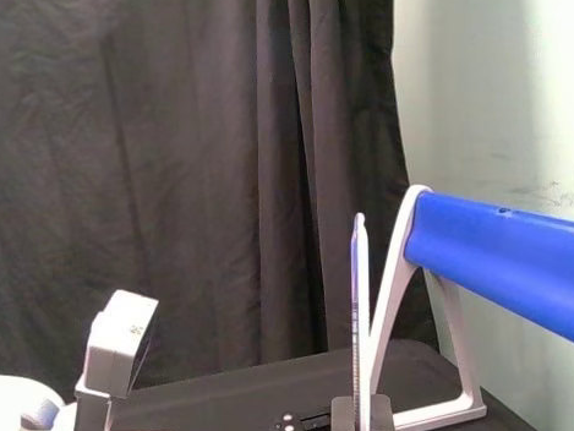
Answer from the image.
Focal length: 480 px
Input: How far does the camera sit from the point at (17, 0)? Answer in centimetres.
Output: It's about 115.5 cm away.
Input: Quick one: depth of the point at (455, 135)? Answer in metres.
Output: 1.049 m, roughly.
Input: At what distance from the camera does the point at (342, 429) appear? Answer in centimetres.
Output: It's about 14.5 cm away.
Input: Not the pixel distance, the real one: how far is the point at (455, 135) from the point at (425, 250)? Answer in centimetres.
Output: Roughly 69.0 cm in a straight line.
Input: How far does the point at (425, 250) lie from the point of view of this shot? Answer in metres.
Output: It's 0.440 m away.
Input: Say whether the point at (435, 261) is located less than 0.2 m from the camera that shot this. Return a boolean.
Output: False
